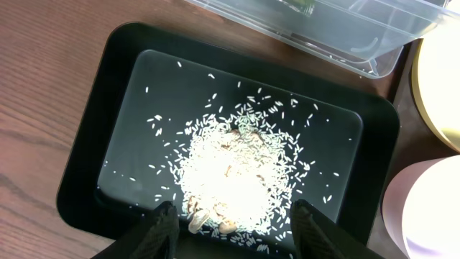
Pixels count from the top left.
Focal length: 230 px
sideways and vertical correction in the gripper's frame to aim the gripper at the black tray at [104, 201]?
left: 128 mm and down: 97 mm
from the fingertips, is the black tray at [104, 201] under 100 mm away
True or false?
false
